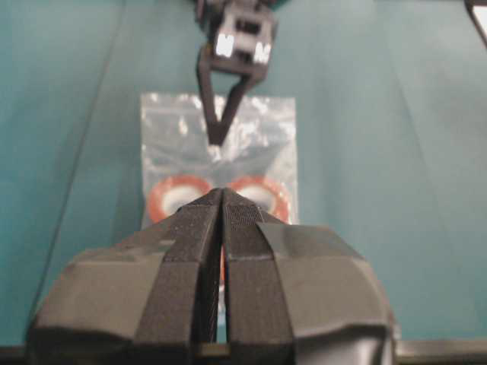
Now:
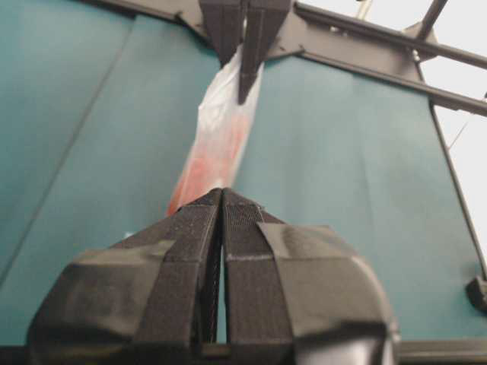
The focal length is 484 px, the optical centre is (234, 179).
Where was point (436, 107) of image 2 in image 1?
[475, 8]
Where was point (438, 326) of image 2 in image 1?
out of view
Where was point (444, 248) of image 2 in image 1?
out of view
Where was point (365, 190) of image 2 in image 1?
[409, 121]
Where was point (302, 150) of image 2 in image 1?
[332, 92]
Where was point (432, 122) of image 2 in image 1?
[473, 26]
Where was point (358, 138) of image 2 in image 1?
[393, 64]
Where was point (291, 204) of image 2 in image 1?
[328, 153]
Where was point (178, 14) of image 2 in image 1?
out of view
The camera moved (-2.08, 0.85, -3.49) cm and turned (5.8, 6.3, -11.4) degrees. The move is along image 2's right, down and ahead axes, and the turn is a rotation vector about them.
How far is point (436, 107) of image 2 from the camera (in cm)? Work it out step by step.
Same point in image 1: (475, 8)
Lens distortion: small
Corrected for the turn = (475, 8) rotated by (-5.8, -6.3, 11.4) degrees = (429, 110)
Parallax in x = 429 - 436 = -7 px, too small to triangulate
Depth by eye ≈ 69.1 cm
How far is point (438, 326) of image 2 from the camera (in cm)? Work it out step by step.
Same point in image 1: out of view, so can't triangulate
Depth by eye ≈ 39.9 cm
